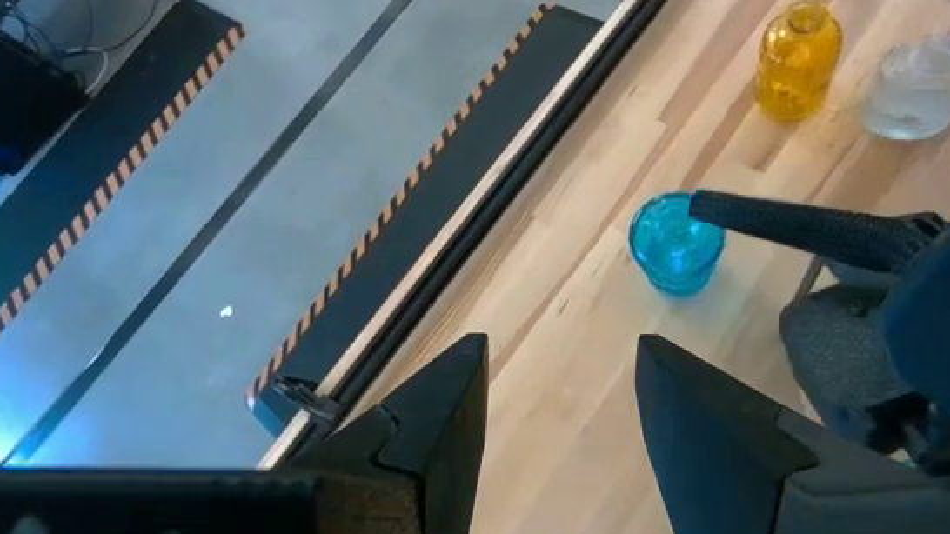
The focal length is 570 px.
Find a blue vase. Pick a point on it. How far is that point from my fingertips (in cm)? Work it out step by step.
Where the fingertips would meet: pixel (571, 360), depth ≈ 11.0 cm
Blue vase: pixel (675, 242), depth ≈ 40.8 cm
Forward = object depth − fingertip depth = 40.8 − 11.0 = 29.8 cm
Right of the fingertips ≈ 10.4 cm
Down from the fingertips ≈ -3.3 cm
Distance = √(forward² + right² + down²) = √(29.8² + 10.4² + (-3.3)²) = 31.7 cm
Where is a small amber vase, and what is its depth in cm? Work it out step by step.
Position in the image: (802, 39)
Edges: (782, 121), (812, 2)
Apparent size = √((812 − 782)² + (121 − 2)²) = 123 px
True size ≈ 10.2 cm
Depth = focal length × true size ÷ apparent size = 570 × 10.2 ÷ 123 = 47.3 cm
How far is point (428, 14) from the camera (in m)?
1.93
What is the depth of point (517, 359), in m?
0.50
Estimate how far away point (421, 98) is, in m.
1.80
